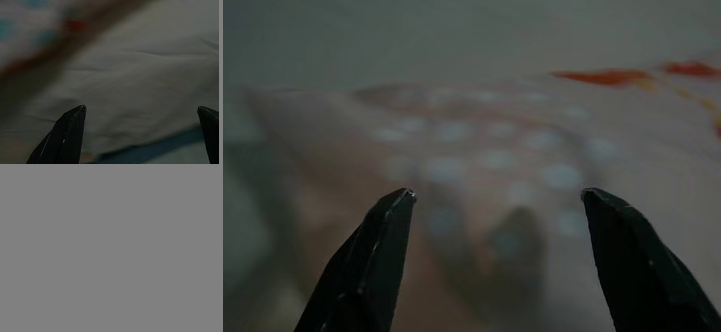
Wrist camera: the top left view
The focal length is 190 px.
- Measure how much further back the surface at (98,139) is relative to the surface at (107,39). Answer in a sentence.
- How much farther the surface at (98,139) is than the surface at (107,39) from the camera: 6.6 cm.
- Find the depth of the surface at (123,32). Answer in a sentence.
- By my estimate, the surface at (123,32) is 24.9 cm from the camera.
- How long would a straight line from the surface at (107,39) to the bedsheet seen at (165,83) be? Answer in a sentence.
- Between the surface at (107,39) and the bedsheet seen at (165,83), the distance is 10.6 cm.
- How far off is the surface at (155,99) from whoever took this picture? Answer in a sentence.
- By my estimate, the surface at (155,99) is 29.0 cm from the camera.
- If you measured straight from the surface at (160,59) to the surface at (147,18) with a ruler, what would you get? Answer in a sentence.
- From the surface at (160,59) to the surface at (147,18) it is 6.3 cm.
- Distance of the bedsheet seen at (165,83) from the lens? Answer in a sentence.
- The camera sees the bedsheet seen at (165,83) at a depth of 27.6 cm.
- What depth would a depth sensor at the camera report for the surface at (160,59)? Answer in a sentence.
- In camera coordinates, the surface at (160,59) has a depth of 25.1 cm.
